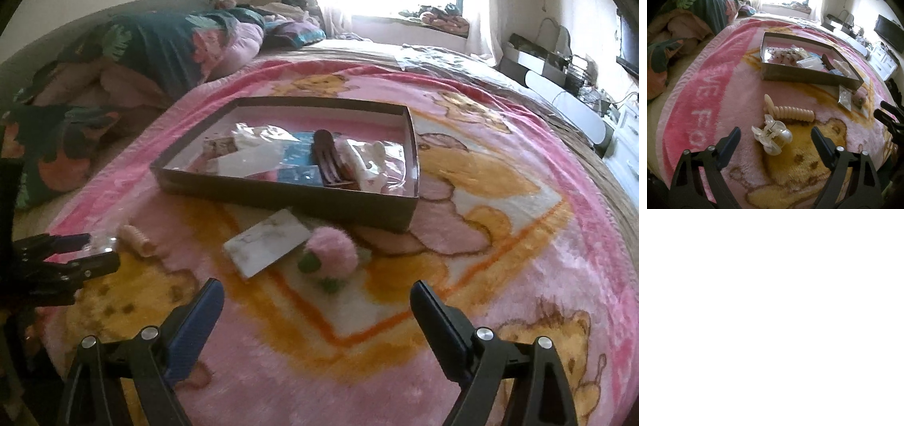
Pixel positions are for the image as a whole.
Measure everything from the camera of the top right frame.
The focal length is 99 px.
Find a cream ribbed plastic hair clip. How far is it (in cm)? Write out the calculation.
Pixel: (791, 112)
Opposite edges: (765, 104), (812, 121)
Size in pixels = √((812 − 765)² + (121 − 104)²) = 50 px
Physical size ≈ 7.2 cm
Distance from the camera = focal length × physical size ÷ size in pixels = 99 × 7.2 ÷ 50 = 14.3 cm
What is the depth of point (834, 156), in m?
0.061
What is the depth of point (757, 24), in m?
0.441
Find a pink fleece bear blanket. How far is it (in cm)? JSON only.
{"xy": [714, 90], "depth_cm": 15.7}
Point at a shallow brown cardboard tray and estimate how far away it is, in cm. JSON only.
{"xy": [809, 77], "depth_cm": 18.8}
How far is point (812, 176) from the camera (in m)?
0.095
